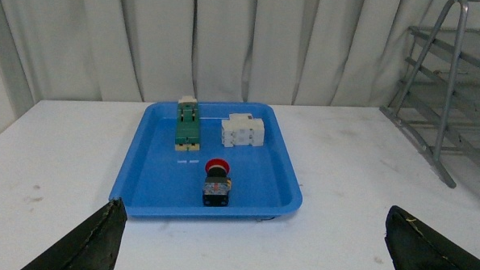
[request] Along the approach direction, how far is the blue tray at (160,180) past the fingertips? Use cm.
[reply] 32.9 cm
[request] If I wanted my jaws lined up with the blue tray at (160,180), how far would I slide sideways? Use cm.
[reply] 10.6 cm left
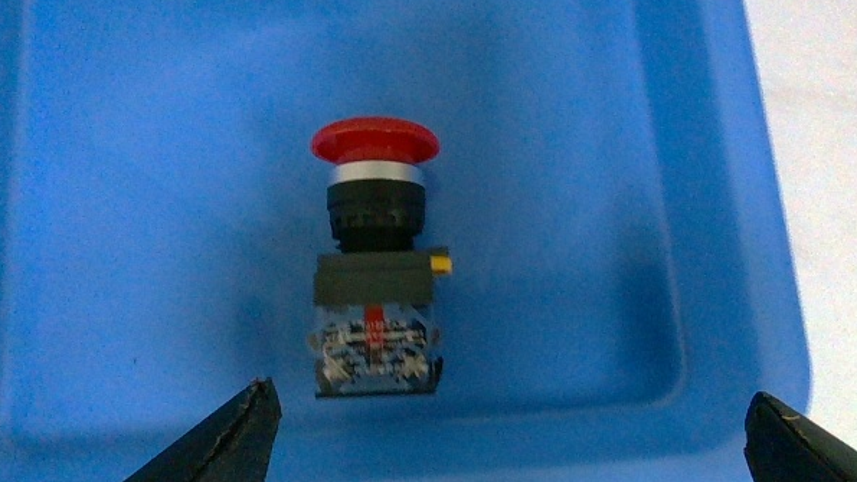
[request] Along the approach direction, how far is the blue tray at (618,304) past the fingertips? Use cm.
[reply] 8.4 cm
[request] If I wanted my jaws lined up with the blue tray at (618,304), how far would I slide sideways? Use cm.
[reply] 4.8 cm right
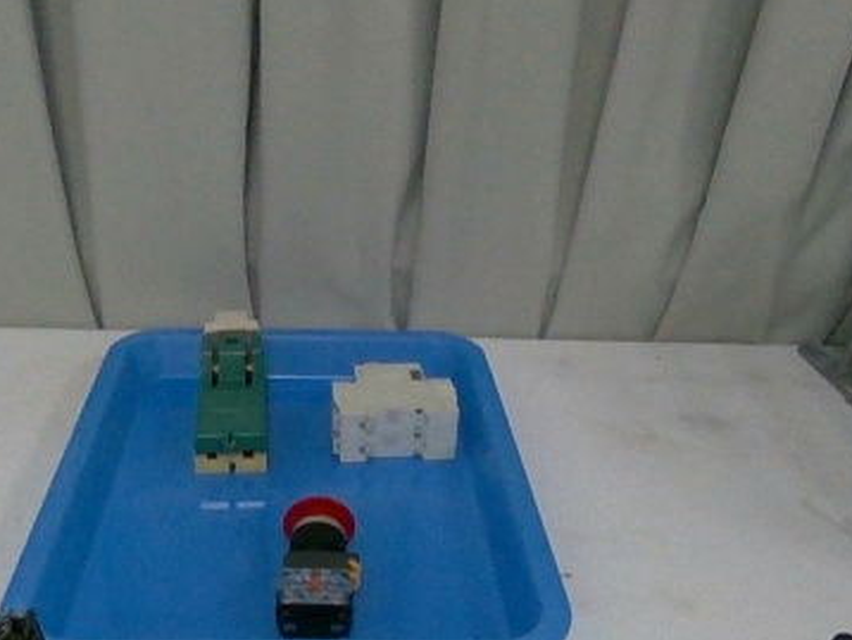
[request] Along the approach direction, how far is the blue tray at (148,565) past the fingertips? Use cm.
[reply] 32.7 cm
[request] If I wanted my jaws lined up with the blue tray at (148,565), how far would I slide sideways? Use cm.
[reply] 10.5 cm left
